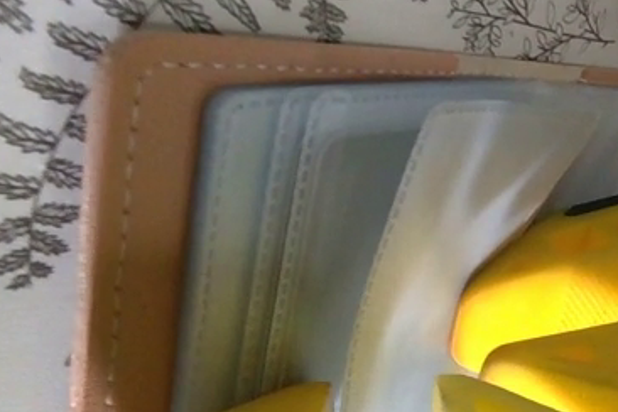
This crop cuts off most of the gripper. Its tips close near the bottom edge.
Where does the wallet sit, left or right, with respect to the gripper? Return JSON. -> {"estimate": "left"}
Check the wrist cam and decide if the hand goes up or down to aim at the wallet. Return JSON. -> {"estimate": "up"}
